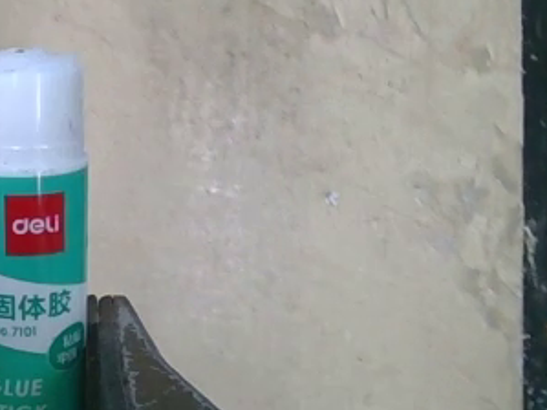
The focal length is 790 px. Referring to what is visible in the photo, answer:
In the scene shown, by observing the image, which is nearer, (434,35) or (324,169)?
(324,169)

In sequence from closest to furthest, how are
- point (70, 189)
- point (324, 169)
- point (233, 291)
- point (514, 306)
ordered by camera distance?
point (70, 189) → point (233, 291) → point (324, 169) → point (514, 306)

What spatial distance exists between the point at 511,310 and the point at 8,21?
0.254 meters

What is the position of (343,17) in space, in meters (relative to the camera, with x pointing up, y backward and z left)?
(0.086, -0.372, -0.030)

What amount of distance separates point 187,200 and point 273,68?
7.3 centimetres

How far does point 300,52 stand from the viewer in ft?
1.177

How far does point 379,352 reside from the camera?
0.351m

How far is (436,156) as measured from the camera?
381mm

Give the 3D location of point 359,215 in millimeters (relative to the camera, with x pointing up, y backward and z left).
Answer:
(-4, -358, -35)

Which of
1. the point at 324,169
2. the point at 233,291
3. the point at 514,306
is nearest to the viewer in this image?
the point at 233,291

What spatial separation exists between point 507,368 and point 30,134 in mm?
315

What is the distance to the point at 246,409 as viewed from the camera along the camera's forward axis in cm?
32.0

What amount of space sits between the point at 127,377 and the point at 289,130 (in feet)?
0.820

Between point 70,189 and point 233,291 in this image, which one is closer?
point 70,189

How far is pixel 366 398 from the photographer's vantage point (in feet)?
1.130

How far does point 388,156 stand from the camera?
370 millimetres

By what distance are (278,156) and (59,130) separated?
0.789 feet

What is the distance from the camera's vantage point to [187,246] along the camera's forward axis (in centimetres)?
32.0

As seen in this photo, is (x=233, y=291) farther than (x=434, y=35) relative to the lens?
No

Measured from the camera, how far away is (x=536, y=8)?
1.387 ft

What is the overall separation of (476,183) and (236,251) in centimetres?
12.4

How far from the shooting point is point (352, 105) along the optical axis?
36.6 centimetres

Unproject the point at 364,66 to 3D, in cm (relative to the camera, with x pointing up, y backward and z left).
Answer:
(6.3, -37.2, -3.9)
